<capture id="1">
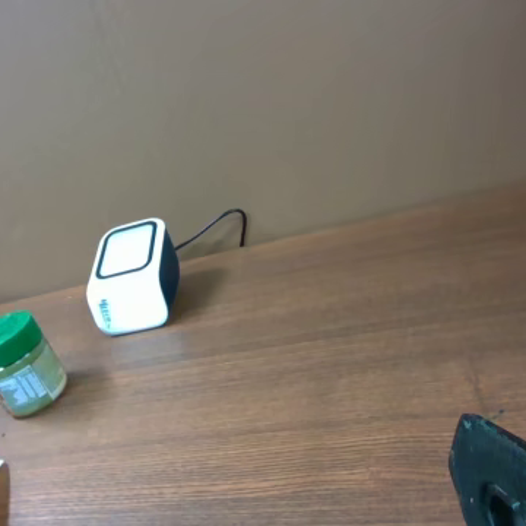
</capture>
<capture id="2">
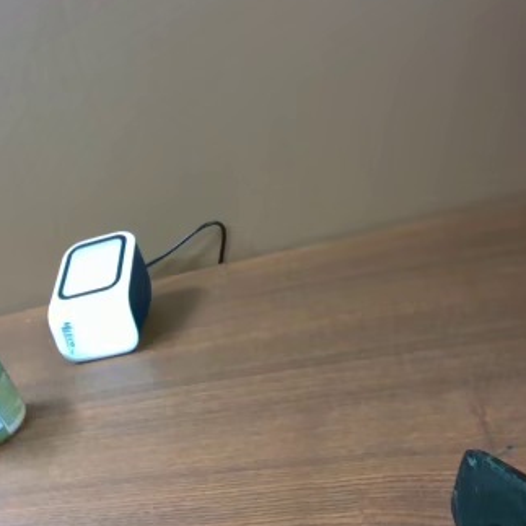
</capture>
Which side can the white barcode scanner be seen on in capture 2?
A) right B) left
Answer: B
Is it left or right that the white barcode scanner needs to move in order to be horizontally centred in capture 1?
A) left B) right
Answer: B
